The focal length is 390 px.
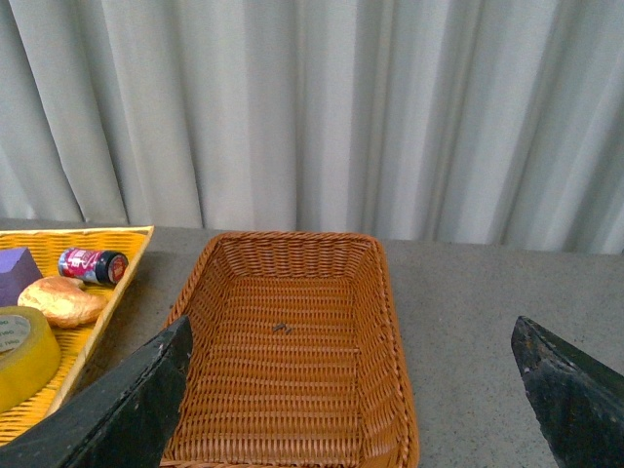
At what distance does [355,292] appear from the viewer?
0.53 m

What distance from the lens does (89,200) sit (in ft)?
2.25

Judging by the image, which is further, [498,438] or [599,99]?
[599,99]

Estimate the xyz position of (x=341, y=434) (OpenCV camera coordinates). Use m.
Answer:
(0.027, 0.181, 0.358)

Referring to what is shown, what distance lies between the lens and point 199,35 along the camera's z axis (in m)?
0.56

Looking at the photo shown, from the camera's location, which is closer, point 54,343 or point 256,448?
point 256,448

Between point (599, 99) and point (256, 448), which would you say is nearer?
point (256, 448)

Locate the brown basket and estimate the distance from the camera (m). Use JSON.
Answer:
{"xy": [284, 381], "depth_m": 0.407}

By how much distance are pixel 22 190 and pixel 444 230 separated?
30.17 inches

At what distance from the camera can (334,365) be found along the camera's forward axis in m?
0.43

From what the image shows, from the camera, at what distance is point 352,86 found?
1.842 feet

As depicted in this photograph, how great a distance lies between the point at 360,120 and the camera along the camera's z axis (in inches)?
23.61

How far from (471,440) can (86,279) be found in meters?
0.51

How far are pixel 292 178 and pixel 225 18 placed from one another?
0.832 feet

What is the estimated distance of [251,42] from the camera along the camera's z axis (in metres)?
0.53

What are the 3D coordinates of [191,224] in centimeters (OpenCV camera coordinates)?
(-22.2, -2.6, 71.4)

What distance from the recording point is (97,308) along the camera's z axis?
0.48 meters
